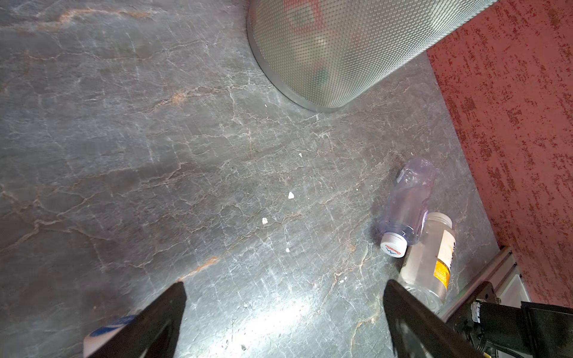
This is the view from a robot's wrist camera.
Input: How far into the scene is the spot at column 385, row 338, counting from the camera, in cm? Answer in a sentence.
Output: Measured from the camera, the spot at column 385, row 338 is 28.0 cm away.
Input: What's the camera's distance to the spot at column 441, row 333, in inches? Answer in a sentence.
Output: The camera sees the spot at column 441, row 333 at a depth of 2.5 in.
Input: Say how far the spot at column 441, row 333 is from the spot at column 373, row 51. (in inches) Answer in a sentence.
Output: The spot at column 441, row 333 and the spot at column 373, row 51 are 9.3 in apart.
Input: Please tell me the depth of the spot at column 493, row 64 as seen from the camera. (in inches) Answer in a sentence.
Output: In camera coordinates, the spot at column 493, row 64 has a depth of 21.7 in.
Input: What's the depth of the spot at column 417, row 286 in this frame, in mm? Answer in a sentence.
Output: The spot at column 417, row 286 sits 281 mm from the camera.
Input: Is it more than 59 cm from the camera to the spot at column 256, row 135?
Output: no
